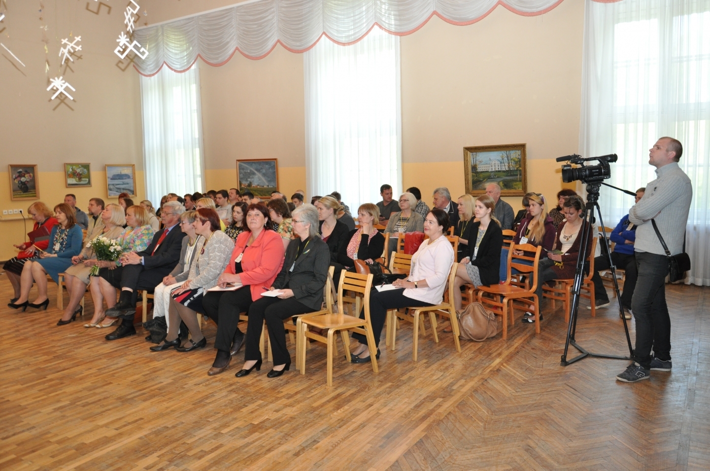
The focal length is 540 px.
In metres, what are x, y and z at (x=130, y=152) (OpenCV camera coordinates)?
(-5.94, -2.20, 14.38)

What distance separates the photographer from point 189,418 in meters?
3.75

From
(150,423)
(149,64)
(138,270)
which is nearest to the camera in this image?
(150,423)

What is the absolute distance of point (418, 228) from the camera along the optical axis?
7.42m

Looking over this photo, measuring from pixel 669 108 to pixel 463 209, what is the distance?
3.68 metres

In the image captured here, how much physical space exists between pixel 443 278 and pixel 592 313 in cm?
243

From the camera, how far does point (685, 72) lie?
7840 millimetres

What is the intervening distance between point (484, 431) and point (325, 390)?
51.3 inches

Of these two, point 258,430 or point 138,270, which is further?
point 138,270

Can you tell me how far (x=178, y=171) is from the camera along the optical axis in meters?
13.9

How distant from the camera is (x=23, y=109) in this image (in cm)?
1209

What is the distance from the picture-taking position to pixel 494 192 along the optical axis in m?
8.48

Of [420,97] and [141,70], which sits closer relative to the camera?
[420,97]

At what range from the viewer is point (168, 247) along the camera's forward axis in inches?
245

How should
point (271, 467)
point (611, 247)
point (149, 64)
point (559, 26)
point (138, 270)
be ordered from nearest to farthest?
point (271, 467) < point (138, 270) < point (611, 247) < point (559, 26) < point (149, 64)

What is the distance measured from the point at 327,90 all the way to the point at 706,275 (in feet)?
24.9

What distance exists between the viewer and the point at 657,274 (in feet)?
13.2

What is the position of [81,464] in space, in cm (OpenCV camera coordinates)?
(-159, 134, 317)

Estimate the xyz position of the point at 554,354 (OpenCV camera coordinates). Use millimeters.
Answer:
(1793, 1072, 4891)

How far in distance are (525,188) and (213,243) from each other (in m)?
5.95

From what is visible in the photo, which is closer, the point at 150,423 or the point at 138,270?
the point at 150,423

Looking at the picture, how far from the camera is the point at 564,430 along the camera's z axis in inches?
134

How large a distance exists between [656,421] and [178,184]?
12.6 meters
